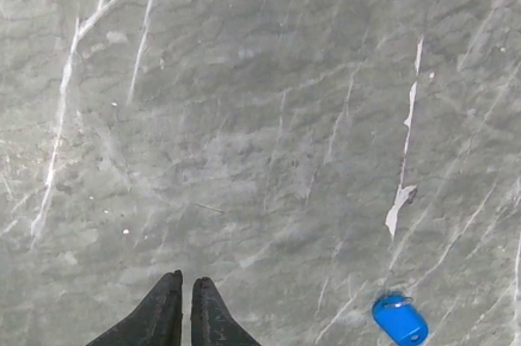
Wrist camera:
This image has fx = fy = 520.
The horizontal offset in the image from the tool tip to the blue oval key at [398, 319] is 12 cm right.
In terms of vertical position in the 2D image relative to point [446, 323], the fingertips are further up.
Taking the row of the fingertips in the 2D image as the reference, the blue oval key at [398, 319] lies below it.
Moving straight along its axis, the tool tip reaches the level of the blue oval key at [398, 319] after 8 cm.
